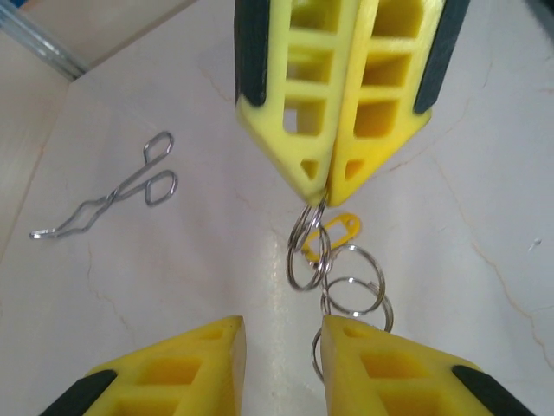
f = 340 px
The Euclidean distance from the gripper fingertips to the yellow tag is 16.8 cm.
